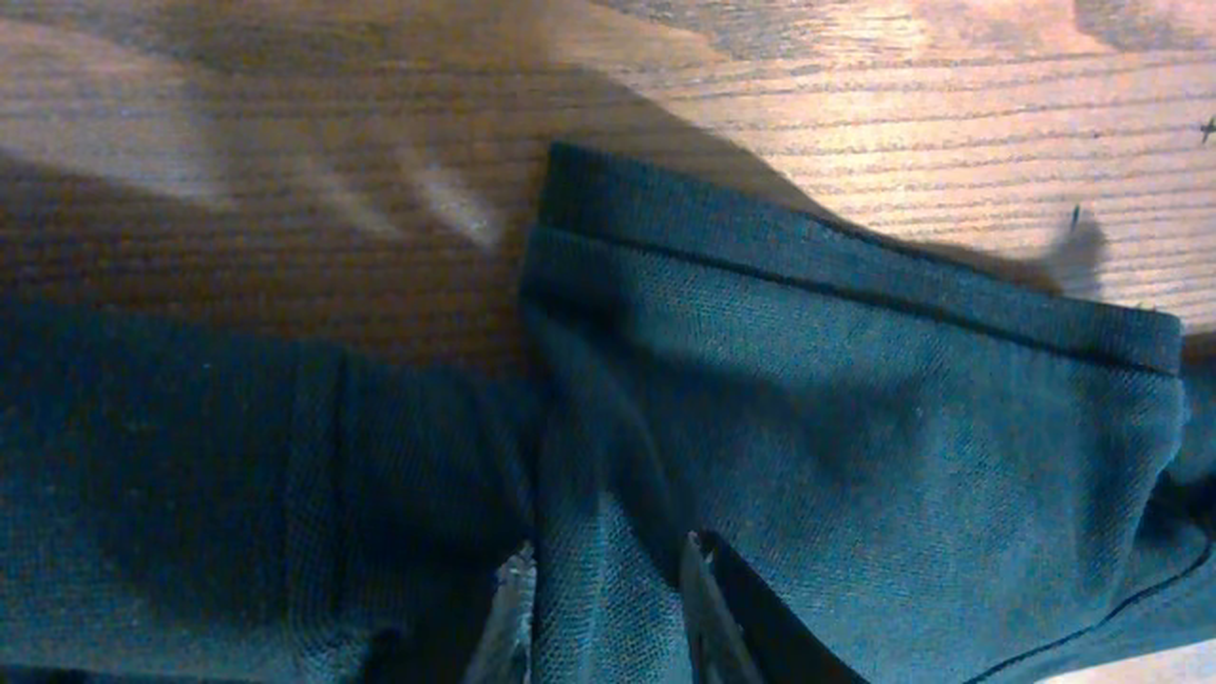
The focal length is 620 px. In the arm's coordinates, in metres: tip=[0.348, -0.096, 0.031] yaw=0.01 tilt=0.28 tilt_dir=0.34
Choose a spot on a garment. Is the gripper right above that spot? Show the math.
Garment: pixel (926, 428)
Spot straight below the gripper: (602, 547)
Offset right in the picture ≈ 0.072 m
Offset up in the picture ≈ 0.004 m
Picture right, in the arm's axes = (cos(yaw), sin(yaw)) = (cos(0.01), sin(0.01)) = (1.000, 0.010)
Picture up, in the arm's axes = (-sin(yaw), cos(yaw)) = (-0.010, 1.000)
Move = offset right * picture right + offset up * picture up = 0.072 * (1.000, 0.010) + 0.004 * (-0.010, 1.000) = (0.072, 0.005) m
Goal = tip + move = (0.348, -0.096) + (0.072, 0.005) = (0.420, -0.091) m
Distance to move = sqrt(0.072^2 + 0.005^2) = 0.072 m
Lined up (within 0.02 m)? 0.072 >= 0.02, so no
